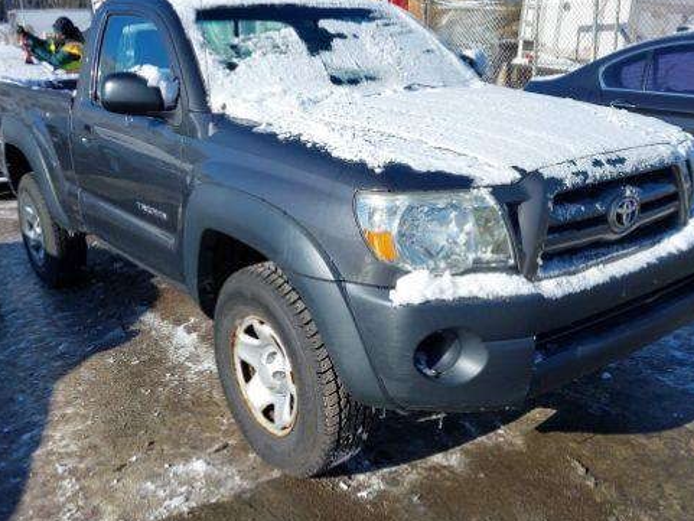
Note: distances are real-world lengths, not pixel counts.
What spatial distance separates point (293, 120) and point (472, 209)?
91 cm

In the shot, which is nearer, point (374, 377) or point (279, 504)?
point (374, 377)

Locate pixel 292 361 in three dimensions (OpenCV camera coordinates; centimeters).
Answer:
(-19, 36, 249)

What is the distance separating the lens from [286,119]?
280 cm

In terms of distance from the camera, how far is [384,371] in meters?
2.22

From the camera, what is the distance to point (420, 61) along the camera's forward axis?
381 centimetres

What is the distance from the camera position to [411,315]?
7.01 feet

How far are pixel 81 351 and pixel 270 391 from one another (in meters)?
1.66

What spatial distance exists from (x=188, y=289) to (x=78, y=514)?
100 cm

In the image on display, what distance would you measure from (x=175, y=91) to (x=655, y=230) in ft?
6.80

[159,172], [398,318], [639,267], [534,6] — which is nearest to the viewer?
[398,318]

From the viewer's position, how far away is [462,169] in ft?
7.44

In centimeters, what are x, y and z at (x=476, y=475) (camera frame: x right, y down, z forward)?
(51, 85, 281)

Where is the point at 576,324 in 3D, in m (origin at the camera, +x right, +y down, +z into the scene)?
(0.78, 0.22, 2.42)

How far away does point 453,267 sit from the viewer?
2.21 meters

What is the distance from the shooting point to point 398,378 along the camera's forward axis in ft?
7.25

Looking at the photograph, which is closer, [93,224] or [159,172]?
[159,172]

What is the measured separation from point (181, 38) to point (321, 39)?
2.36 feet

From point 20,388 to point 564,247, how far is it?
2.74 metres

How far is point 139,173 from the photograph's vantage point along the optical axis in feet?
10.9

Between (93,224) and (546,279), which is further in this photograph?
(93,224)

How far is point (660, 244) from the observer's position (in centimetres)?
270

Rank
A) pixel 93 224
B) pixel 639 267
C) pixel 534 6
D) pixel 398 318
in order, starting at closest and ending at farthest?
pixel 398 318 < pixel 639 267 < pixel 93 224 < pixel 534 6
